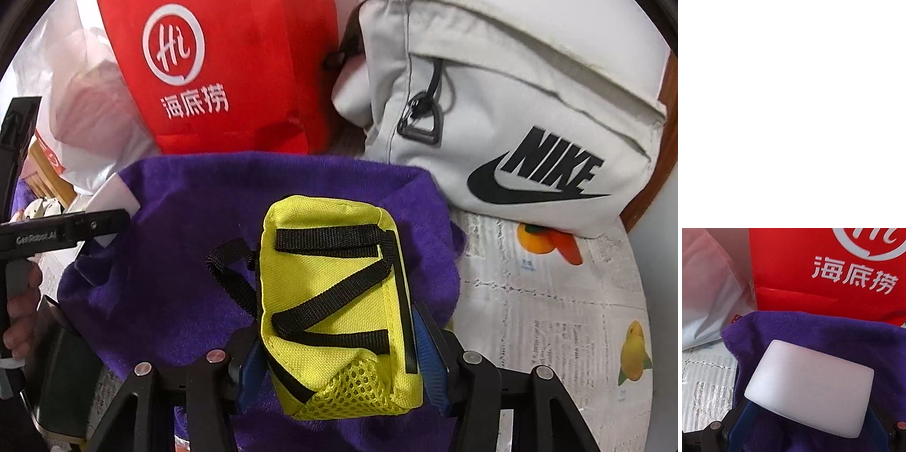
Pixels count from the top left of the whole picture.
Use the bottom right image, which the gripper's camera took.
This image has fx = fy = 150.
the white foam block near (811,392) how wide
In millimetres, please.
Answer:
46 millimetres
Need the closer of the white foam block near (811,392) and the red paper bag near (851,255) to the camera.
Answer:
the white foam block
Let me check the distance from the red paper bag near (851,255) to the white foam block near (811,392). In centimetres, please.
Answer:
12.7 centimetres
